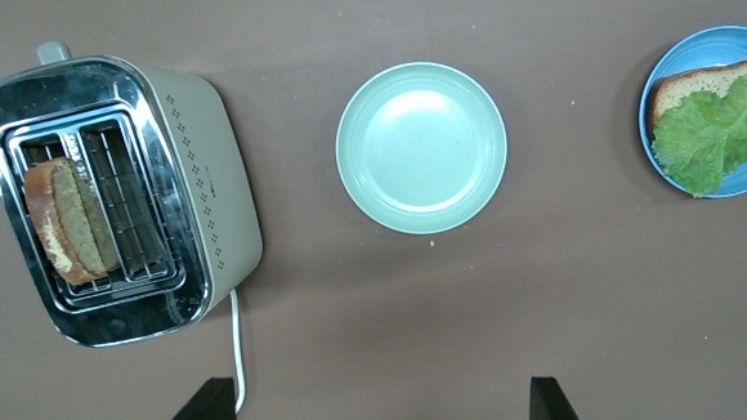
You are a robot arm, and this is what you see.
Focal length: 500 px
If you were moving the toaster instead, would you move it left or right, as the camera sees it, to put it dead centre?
right
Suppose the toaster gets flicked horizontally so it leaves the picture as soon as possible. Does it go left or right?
left
